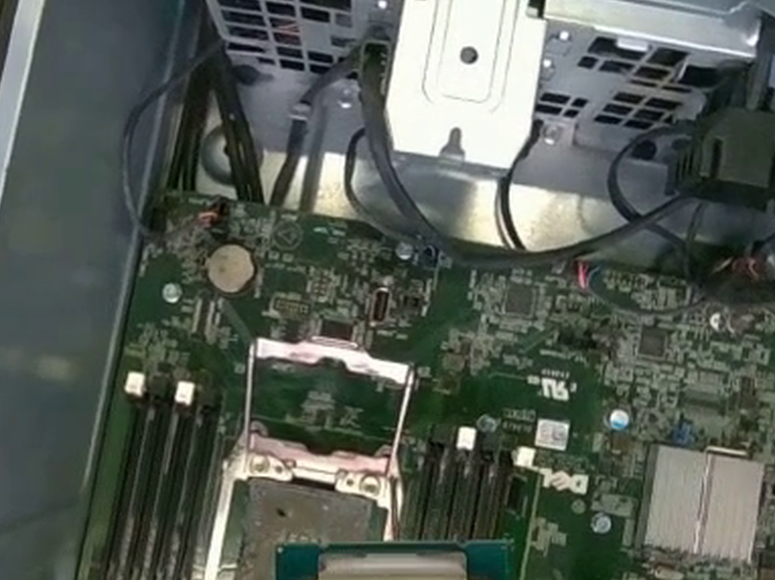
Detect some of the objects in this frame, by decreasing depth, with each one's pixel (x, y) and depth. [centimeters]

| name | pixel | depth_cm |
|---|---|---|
| black cable | [508, 230] | 34.7 |
| black cable | [341, 69] | 33.5 |
| black RAM slot | [420, 491] | 33.2 |
| black cable | [621, 203] | 33.0 |
| black RAM slot | [496, 481] | 33.0 |
| silver heatsink | [707, 505] | 32.5 |

